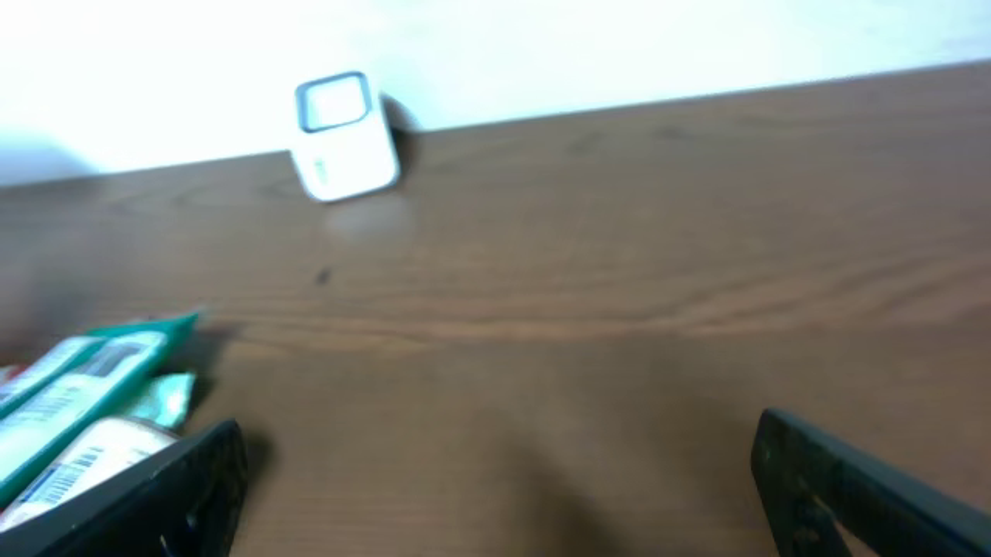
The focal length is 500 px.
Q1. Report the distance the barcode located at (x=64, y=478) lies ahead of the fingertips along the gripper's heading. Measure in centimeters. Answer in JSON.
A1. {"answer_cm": 7.3}

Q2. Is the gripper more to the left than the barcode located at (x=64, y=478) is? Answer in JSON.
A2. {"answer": false}

